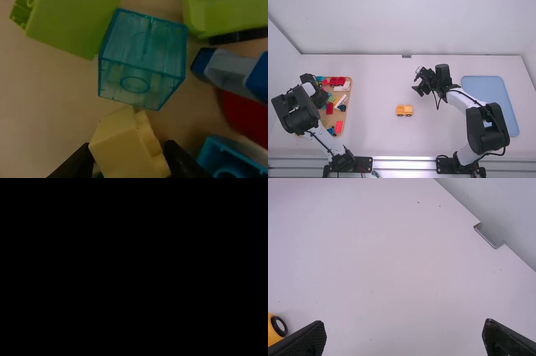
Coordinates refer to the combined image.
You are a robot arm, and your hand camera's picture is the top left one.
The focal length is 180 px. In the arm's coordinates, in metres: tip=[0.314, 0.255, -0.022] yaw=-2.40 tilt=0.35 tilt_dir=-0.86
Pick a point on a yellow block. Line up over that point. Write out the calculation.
Yellow block: at (127, 158)
Spot straight below the gripper: (129, 151)
Gap right in the picture ≈ -0.002 m
Gap up in the picture ≈ 0.011 m, ignoring height (the point only appears below the landing spot because of the viewpoint)
Picture right, in the arm's axes = (cos(yaw), sin(yaw)) = (cos(-2.40), sin(-2.40)) = (-0.737, -0.675)
Picture up, in the arm's axes = (-sin(yaw), cos(yaw)) = (0.675, -0.737)
Move = gap right · picture right + gap up · picture up = -0.002 · (-0.737, -0.675) + 0.011 · (0.675, -0.737) = (0.009, -0.007) m
New position = tip + move = (0.314, 0.255) + (0.009, -0.007) = (0.323, 0.248) m
Length of the move = √(0.009² + (-0.007)²) = 0.011 m
Lined up before the move (within 0.02 m)? 0.011 < 0.02, so yes
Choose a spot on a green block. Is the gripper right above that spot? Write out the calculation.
Green block: at (72, 17)
Spot straight below the gripper: (129, 151)
Gap right in the picture ≈ -0.023 m
Gap up in the picture ≈ 0.064 m
Picture right, in the arm's axes = (cos(yaw), sin(yaw)) = (cos(-2.40), sin(-2.40)) = (-0.737, -0.675)
Picture up, in the arm's axes = (-sin(yaw), cos(yaw)) = (0.675, -0.737)
Move = gap right · picture right + gap up · picture up = -0.023 · (-0.737, -0.675) + 0.064 · (0.675, -0.737) = (0.060, -0.032) m
New position = tip + move = (0.314, 0.255) + (0.060, -0.032) = (0.374, 0.223) m
Length of the move = √(0.060² + (-0.032)²) = 0.068 m
Lined up (within 0.02 m)? 0.068 ≥ 0.02, so no
